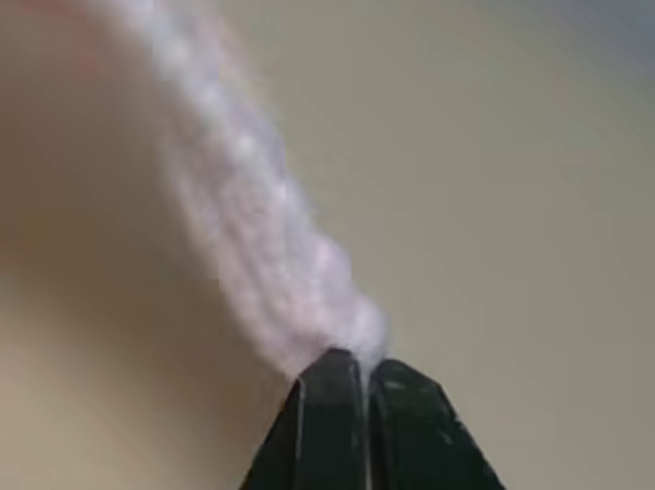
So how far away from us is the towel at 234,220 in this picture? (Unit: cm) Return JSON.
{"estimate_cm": 14.3}
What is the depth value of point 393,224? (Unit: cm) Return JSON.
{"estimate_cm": 44.2}
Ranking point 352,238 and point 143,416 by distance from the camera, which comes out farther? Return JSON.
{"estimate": "point 352,238"}
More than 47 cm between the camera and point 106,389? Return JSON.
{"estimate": false}
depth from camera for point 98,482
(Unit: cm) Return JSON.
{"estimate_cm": 25.8}
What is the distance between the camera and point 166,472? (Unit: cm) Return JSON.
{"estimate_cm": 27.2}
